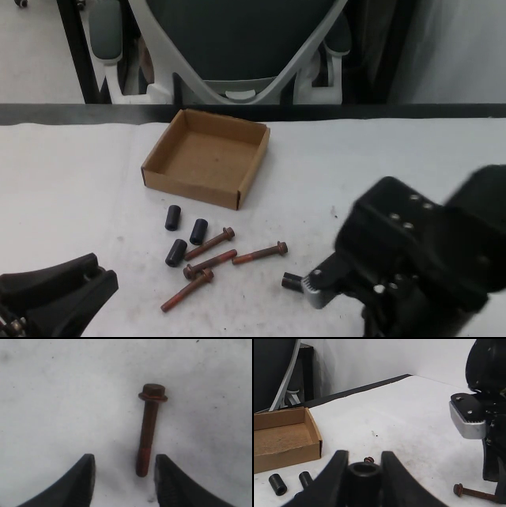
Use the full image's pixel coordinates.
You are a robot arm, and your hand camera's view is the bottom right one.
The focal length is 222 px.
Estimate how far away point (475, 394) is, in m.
0.29
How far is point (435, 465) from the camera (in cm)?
42.2
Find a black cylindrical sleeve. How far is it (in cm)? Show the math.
Pixel: (364, 490)
Opposite edges: (347, 493), (380, 494)
Span in pixels = √((380 - 347)² + (494 - 493)²) = 33 px
Real span ≈ 1.5 cm
Distance = focal length × real span / span in pixels = 222 × 1.5 / 33 = 10.1 cm
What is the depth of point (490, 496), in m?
0.35
